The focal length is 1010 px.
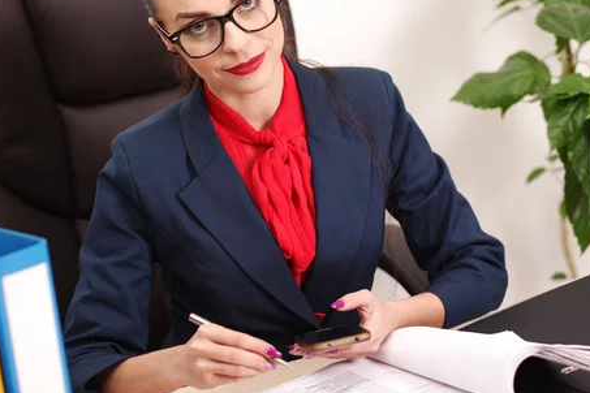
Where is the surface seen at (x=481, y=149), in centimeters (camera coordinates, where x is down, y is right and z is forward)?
(-13, 51, 277)

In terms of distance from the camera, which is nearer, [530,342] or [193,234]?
[530,342]

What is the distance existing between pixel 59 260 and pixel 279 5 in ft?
2.11

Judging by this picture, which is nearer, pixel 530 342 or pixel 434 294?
pixel 530 342

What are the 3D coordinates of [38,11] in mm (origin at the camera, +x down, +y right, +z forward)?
(-313, -432, 1683)

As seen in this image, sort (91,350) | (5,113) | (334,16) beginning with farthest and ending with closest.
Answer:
(334,16)
(5,113)
(91,350)

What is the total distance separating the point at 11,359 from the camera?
3.14ft

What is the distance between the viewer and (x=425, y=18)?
259 centimetres

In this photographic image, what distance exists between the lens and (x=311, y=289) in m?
1.52

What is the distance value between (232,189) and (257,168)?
5cm

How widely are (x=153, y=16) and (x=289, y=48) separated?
29 centimetres

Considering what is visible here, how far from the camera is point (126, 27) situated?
173cm

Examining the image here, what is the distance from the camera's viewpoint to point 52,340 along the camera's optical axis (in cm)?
99

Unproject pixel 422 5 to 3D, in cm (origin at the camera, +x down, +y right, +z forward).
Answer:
(-49, 32, 258)

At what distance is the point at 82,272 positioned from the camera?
1443 millimetres

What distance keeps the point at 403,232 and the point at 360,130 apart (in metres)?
0.24

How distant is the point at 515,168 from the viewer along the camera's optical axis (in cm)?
284

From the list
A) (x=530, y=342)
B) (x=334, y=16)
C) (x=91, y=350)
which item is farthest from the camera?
(x=334, y=16)

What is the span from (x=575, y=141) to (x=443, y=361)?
123 centimetres

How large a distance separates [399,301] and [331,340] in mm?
200

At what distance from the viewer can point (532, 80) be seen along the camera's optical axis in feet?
7.68

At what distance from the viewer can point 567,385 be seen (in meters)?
1.17
